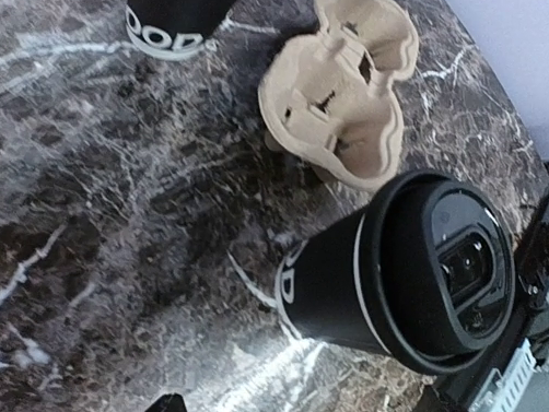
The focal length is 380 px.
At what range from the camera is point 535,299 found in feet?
1.152

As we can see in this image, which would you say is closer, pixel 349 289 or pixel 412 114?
pixel 349 289

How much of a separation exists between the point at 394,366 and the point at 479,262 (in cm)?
14.5

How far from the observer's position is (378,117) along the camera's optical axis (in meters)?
0.265

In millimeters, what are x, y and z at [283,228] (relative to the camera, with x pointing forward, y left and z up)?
(241, -6, -15)

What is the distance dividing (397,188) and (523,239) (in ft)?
1.136

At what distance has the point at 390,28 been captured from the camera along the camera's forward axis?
0.310m

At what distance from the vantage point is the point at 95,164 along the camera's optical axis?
19.8 centimetres

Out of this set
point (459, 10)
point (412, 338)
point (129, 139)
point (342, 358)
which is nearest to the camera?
point (412, 338)

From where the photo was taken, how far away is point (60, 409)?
0.504 feet

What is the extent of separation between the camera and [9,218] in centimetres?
16.8

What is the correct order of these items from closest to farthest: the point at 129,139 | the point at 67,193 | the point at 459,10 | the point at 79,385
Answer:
the point at 79,385 < the point at 67,193 < the point at 129,139 < the point at 459,10

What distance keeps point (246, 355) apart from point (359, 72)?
0.670ft

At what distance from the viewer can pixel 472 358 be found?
132 mm

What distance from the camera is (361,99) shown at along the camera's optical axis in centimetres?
26.8

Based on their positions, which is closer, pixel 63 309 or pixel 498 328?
pixel 498 328

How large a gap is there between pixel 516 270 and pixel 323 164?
0.293 meters

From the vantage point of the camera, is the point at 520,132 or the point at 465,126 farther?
the point at 520,132

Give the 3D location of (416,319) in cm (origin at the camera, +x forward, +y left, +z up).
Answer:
(12.2, -5.0, -4.0)

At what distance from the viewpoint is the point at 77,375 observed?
0.536 ft

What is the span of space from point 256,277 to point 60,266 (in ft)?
0.373

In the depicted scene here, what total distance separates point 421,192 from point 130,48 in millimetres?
204

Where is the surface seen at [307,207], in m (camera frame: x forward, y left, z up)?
(0.254, -0.023, -0.001)
